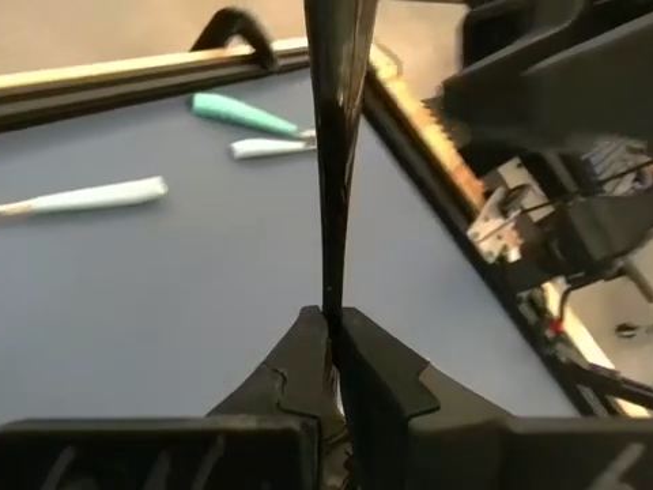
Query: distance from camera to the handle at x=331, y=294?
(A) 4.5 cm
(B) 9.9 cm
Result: B
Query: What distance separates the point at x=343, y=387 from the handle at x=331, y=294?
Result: 2.0 cm.
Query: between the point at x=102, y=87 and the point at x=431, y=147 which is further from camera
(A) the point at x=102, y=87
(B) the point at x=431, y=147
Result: B
